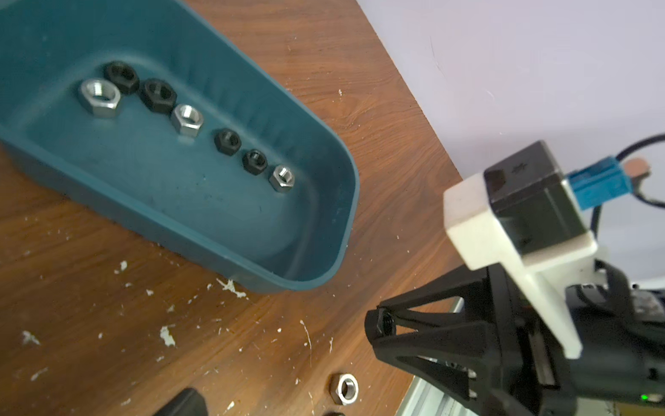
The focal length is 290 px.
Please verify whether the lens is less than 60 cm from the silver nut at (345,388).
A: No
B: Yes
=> B
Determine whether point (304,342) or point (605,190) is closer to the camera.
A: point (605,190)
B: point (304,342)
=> A
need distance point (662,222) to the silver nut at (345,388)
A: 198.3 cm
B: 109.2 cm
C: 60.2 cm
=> C
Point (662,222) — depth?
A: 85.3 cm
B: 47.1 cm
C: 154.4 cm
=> B
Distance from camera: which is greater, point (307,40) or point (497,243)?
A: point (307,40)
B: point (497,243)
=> A
